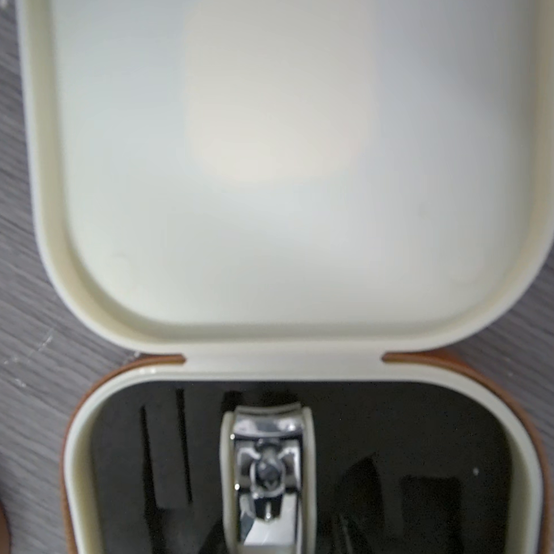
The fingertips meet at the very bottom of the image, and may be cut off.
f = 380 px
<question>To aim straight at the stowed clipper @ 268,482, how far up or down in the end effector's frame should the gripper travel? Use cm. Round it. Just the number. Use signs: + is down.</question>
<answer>-2</answer>
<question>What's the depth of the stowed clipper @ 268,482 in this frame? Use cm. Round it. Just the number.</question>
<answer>8</answer>
